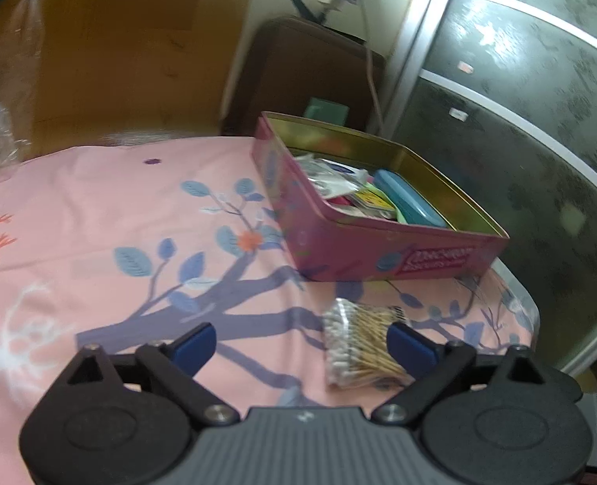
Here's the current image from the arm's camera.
(1) Taking 40cm as the threshold, is point <400, 139> beyond it from the camera? Yes or no?
Solution: Yes.
(2) How far away from the viewer does point <466, 372> sit? [centimetres] Just the number.
Solution: 7.3
(3) depth from camera for point <477, 120>
[centimetres] Just the number.
Solution: 50.3
(4) Distance of point <178, 136> from the lens? [centimetres] Just the number.
Solution: 47.6
(5) Tell which is farther away: point <357, 50> or point <167, 484>.
Solution: point <357, 50>
(6) Please verify whether the lens is less than 90cm from point <228, 83>. Yes or no?
Solution: Yes.
